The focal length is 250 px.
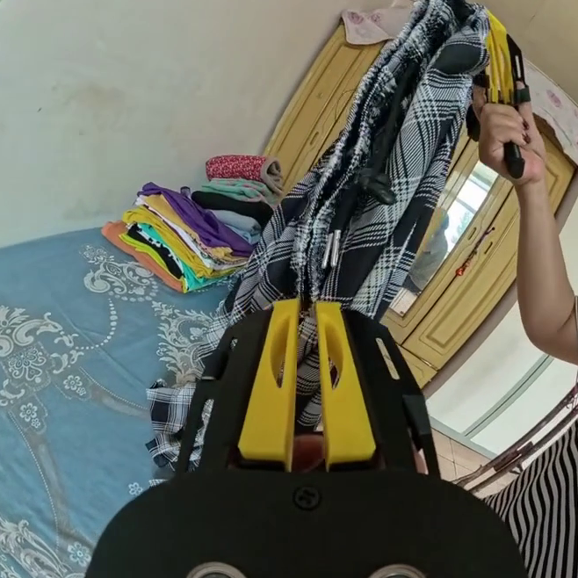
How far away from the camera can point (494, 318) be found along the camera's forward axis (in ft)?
4.451

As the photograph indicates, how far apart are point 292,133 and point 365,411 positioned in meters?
1.849

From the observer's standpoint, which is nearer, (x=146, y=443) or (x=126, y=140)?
(x=146, y=443)

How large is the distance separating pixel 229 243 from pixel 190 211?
0.183 meters

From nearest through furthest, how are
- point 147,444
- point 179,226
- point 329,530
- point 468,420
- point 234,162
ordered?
point 329,530 < point 147,444 < point 179,226 < point 234,162 < point 468,420

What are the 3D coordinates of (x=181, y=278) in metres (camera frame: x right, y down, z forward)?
(-0.372, -0.042, 0.813)

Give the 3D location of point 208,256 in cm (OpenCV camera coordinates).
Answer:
(-26.2, -10.7, 78.4)

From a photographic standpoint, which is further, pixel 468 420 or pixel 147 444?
pixel 468 420

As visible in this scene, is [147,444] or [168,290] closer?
[147,444]

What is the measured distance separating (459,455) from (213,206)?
2.688m

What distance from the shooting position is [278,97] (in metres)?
1.417

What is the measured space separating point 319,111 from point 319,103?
0.209 ft

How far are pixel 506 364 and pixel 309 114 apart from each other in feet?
7.705

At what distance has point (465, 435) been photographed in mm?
1624

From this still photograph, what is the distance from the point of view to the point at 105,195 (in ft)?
2.874

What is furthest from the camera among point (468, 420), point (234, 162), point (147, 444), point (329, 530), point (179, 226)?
point (468, 420)

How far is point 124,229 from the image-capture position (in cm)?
86.8

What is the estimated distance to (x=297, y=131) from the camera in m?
1.524

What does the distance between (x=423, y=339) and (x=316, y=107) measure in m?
1.811

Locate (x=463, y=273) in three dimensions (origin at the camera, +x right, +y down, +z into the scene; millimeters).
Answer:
(1153, -125, 1391)

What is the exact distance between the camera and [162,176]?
1100 millimetres

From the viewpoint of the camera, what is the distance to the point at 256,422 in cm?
6.7

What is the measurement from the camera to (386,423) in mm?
63
